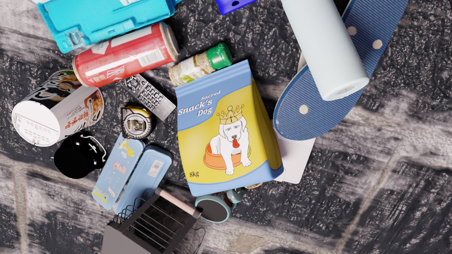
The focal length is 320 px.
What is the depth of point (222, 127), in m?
0.522
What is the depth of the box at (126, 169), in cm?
70.2
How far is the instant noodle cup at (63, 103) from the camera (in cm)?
59.8
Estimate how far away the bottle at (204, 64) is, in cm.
56.3
